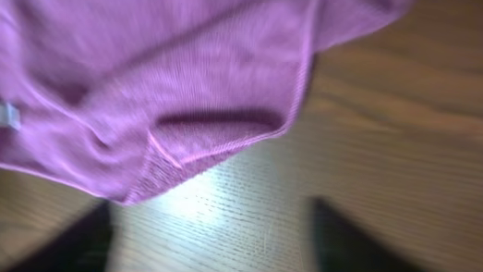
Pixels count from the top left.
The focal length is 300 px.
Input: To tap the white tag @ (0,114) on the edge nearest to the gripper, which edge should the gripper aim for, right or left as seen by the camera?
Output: Right.
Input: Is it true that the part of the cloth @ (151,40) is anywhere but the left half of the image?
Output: No.
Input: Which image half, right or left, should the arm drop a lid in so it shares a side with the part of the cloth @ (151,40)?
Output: Left.
